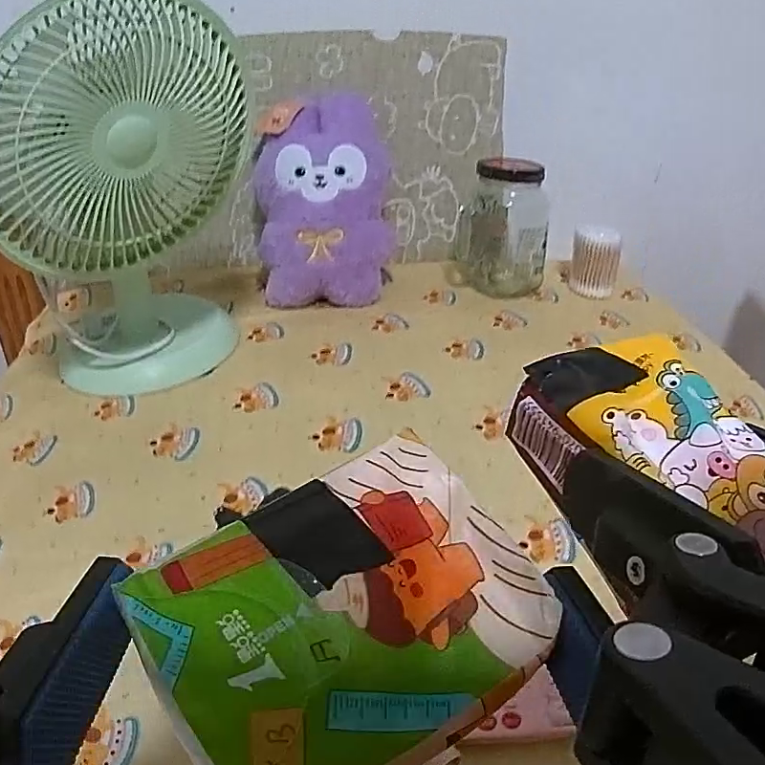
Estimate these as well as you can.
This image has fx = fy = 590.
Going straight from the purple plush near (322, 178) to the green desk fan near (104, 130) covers 27 cm.
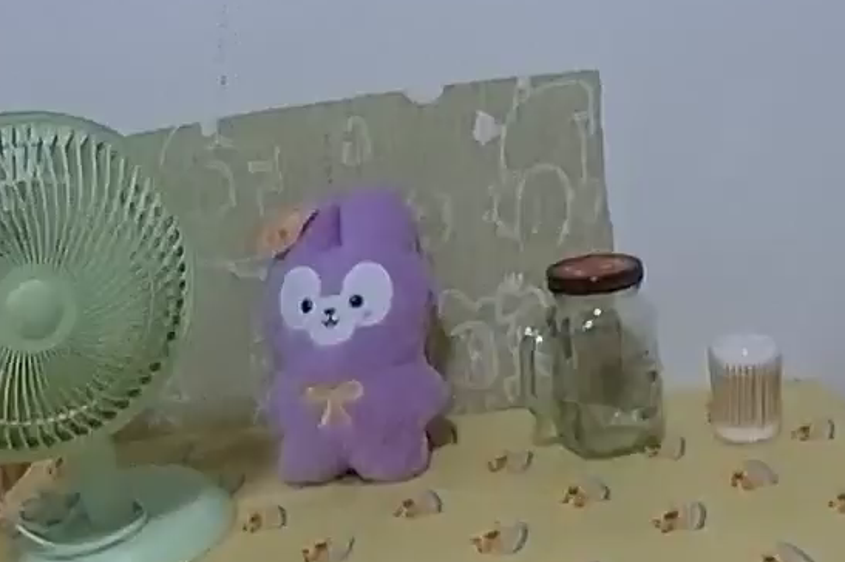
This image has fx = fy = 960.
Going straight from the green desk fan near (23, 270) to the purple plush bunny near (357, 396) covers 27 cm.
